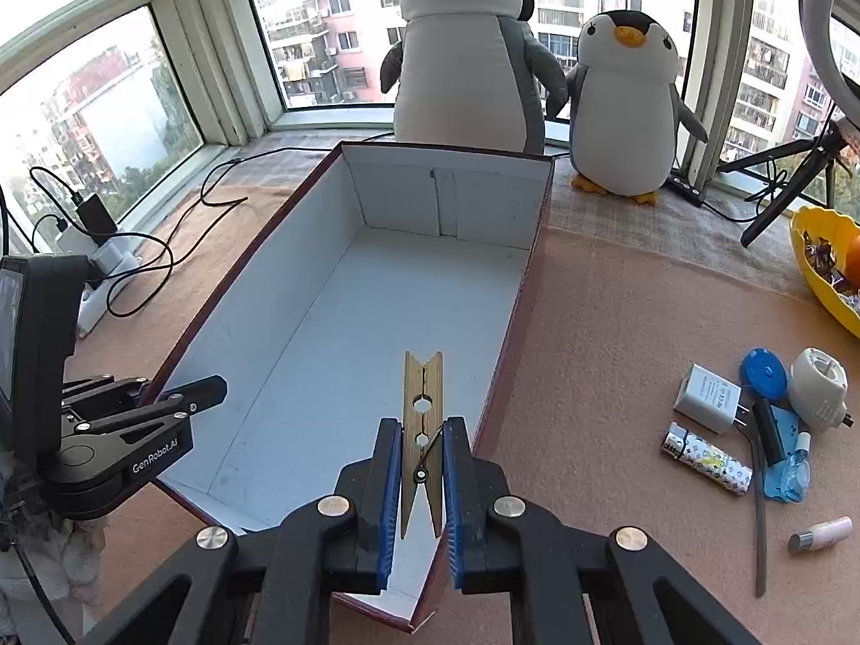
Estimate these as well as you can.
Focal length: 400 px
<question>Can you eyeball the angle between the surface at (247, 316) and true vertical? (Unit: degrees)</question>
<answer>2</answer>
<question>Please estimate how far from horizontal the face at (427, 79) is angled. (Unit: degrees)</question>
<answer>77</answer>
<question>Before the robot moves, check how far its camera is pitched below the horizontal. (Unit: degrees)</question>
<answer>53</answer>
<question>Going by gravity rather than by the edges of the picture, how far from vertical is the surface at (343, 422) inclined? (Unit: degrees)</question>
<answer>89</answer>
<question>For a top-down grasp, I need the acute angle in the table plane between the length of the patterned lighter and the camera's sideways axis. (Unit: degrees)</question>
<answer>39</answer>
